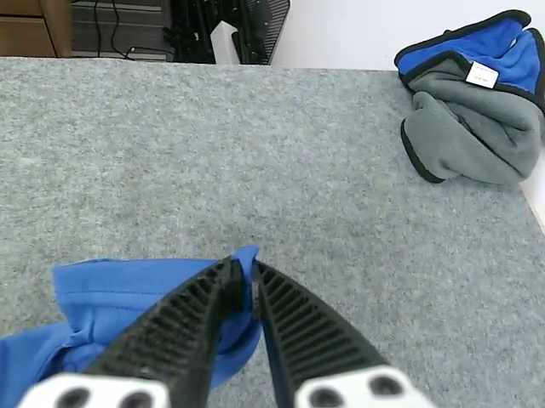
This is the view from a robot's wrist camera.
### Report the depth value at the spot at pixel (96, 37).
116.1cm

### I'd like the distance from the camera to the spot at pixel (354, 324).
29.8cm

### If I drew a straight line from the spot at pixel (475, 356) to the spot at pixel (101, 218), how long would it be?
31.0cm

